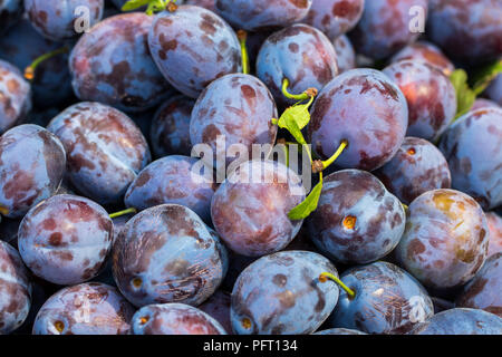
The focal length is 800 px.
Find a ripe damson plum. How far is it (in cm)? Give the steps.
Location: (167, 258)
Edge pixels: (113, 252), (223, 262)
Apparent size = √((223 − 113)² + (262 − 252)²) = 110 px
True size ≈ 3.4 cm
Depth = focal length × true size ÷ apparent size = 800 × 3.4 ÷ 110 = 24.7 cm
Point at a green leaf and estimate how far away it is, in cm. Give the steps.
Location: (462, 92)
Edge pixels: (459, 69), (465, 112)
Apparent size = √((465 − 459)² + (112 − 69)²) = 43 px
True size ≈ 1.8 cm
Depth = focal length × true size ÷ apparent size = 800 × 1.8 ÷ 43 = 33.5 cm
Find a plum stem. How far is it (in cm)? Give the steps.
Location: (41, 59)
Edge pixels: (25, 74), (67, 46)
Apparent size = √((67 − 25)² + (74 − 46)²) = 50 px
True size ≈ 1.9 cm
Depth = focal length × true size ÷ apparent size = 800 × 1.9 ÷ 50 = 30.4 cm
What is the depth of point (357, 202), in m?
0.25
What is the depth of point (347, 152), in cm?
26.5
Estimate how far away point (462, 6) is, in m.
0.34
